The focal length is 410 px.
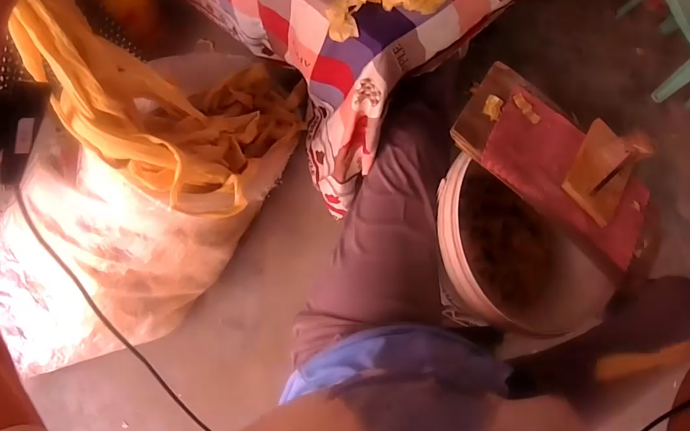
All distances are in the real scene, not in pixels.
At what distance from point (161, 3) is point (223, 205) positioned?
0.619m

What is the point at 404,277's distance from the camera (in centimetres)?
52.7

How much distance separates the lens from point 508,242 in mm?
746

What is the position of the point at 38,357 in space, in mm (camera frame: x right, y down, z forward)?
(-658, 293, 648)

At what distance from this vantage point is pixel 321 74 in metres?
0.576

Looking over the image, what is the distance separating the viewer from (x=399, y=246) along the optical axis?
21.13 inches

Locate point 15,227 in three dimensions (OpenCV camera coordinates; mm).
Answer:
(-648, 5, 609)

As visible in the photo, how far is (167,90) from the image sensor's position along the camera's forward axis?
1.482 feet

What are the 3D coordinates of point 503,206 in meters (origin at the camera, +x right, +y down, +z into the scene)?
(0.320, -0.024, 0.774)

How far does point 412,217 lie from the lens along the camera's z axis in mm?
549

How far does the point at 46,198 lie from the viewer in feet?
1.866

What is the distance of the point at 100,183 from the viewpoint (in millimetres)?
493

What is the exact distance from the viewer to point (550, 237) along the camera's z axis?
2.451 feet

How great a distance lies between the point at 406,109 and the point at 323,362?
1.242ft
